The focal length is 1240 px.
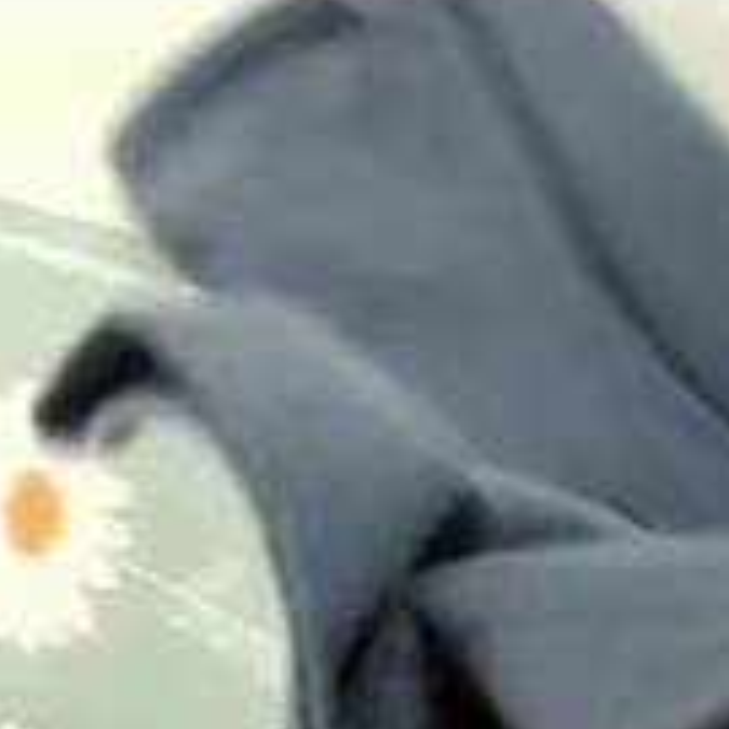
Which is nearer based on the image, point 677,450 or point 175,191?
point 677,450

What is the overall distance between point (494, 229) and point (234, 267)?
11.6 centimetres

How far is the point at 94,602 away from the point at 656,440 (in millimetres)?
268

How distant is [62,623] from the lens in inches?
21.72

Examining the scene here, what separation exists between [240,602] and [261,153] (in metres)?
0.18

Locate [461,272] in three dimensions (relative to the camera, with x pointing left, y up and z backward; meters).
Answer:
(-0.035, 0.032, -0.450)

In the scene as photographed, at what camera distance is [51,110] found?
0.60 meters

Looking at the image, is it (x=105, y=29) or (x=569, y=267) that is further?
(x=105, y=29)

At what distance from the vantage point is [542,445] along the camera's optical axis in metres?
0.42

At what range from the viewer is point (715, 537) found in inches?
15.05

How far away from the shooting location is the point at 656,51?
41.8 cm

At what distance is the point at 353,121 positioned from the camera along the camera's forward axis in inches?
19.19

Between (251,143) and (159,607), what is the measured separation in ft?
0.64

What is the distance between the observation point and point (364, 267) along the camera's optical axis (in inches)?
18.58

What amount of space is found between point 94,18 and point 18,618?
27.9 cm

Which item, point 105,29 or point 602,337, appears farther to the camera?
point 105,29

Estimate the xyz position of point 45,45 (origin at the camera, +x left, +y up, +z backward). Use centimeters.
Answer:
(15.1, 15.0, -60.3)

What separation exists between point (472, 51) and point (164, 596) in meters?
0.25

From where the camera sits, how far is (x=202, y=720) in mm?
495

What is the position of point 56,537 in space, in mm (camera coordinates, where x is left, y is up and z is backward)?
(141, -79, -560)

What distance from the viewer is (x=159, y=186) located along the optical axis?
1.764 ft
